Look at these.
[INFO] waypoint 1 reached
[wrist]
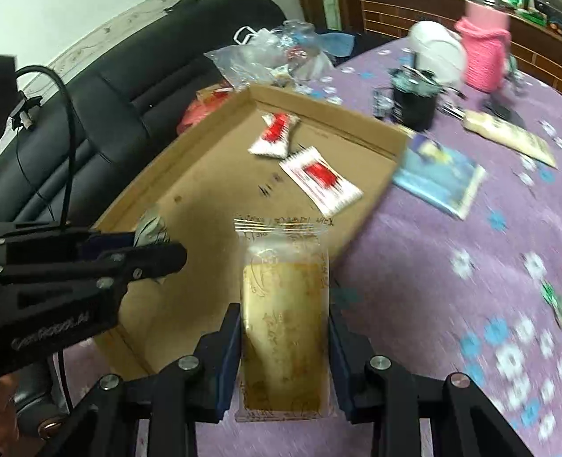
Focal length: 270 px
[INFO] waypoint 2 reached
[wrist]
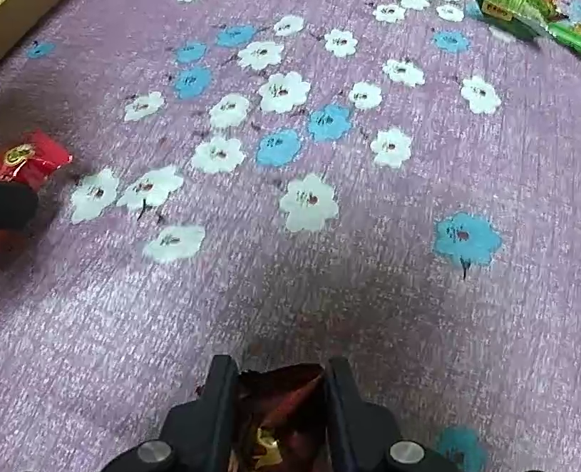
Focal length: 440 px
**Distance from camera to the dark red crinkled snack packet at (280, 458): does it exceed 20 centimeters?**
No.

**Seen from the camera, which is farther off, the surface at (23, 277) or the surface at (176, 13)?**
The surface at (176, 13).

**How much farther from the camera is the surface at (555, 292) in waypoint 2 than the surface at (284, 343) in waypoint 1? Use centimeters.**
5.1 centimeters.

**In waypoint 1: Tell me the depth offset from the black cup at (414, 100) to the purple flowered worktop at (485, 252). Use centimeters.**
-6.0 centimeters.

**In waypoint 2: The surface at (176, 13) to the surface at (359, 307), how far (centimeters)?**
19.6 centimeters.

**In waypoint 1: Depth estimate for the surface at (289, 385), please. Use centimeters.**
9.5 centimeters.

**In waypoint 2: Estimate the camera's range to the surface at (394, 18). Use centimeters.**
22.2 centimeters.

